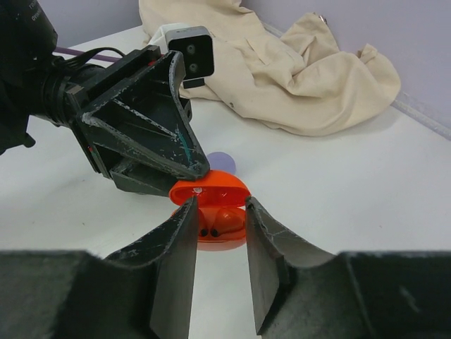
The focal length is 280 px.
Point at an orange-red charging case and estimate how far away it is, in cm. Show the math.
Location: (221, 193)
Edges: (201, 179), (238, 246)
Size in the image = √((238 − 201)² + (246 − 179)²) = 77 px
True size ≈ 4.5 cm
Distance from the camera = focal length × true size ÷ size in the image = 280 × 4.5 ÷ 77 = 16.4 cm
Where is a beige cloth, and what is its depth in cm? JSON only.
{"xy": [293, 82], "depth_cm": 46.9}
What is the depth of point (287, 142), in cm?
44.7
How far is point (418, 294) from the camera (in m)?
0.032
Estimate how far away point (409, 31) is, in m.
0.443
